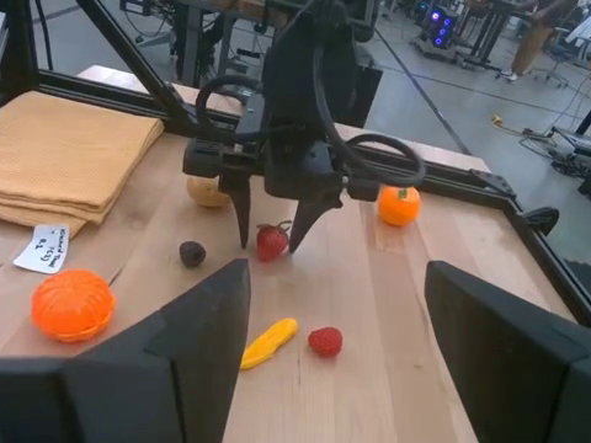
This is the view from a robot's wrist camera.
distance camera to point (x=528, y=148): 3.7 m.
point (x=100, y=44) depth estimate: 2.7 m.
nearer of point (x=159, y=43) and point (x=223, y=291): Point (x=223, y=291).
